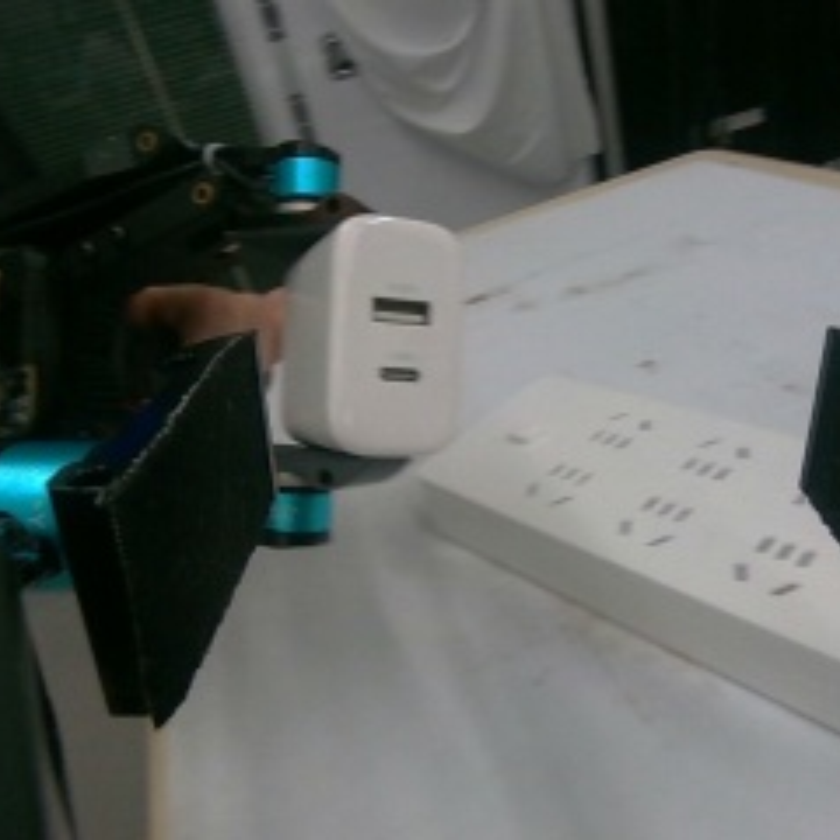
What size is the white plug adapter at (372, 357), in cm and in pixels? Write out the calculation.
Real size ≈ 4.6 cm
Edge pixels: (372, 215), (372, 456)
Size in pixels = 456 - 215 = 241 px
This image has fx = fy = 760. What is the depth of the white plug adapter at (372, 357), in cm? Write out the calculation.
Distance = focal length × real size / size in pixels = 760 × 4.6 / 241 = 14.5 cm
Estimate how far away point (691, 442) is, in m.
0.283
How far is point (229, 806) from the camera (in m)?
0.229
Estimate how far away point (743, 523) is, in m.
0.241
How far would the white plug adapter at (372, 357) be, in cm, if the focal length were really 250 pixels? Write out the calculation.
Distance = focal length × real size / size in pixels = 250 × 4.6 / 241 = 4.8 cm
